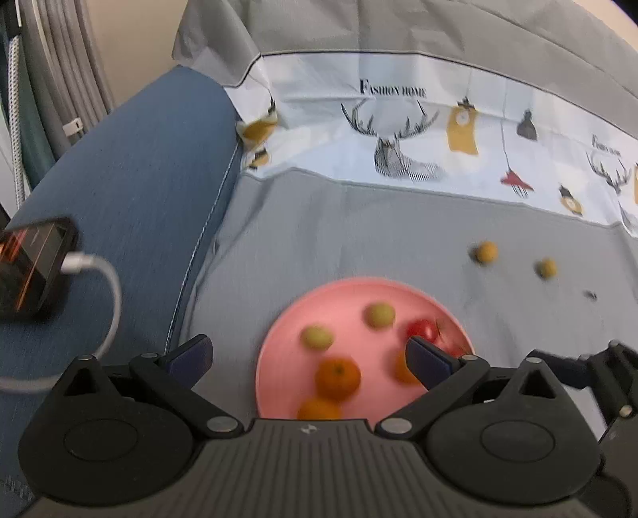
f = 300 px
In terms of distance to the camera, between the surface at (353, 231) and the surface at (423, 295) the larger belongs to the surface at (353, 231).
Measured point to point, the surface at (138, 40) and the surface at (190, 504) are 91.7 centimetres apart.
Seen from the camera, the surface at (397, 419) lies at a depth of 6.1 centimetres.
